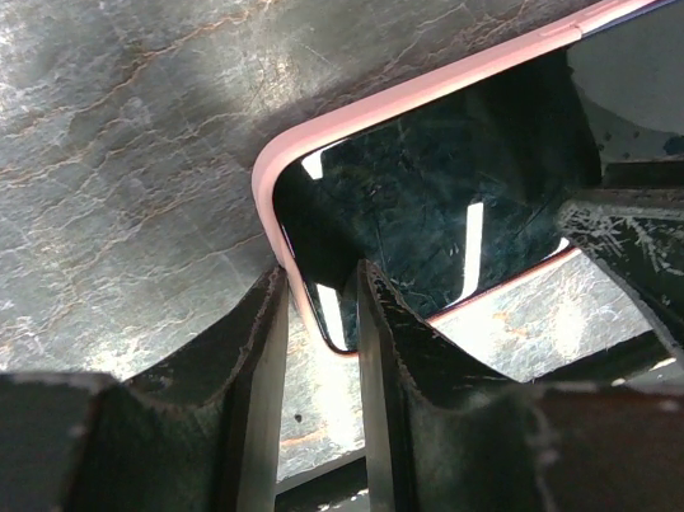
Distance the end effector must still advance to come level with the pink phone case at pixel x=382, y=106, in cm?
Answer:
roughly 2.2cm
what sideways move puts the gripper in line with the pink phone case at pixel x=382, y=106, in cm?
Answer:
1.5cm right
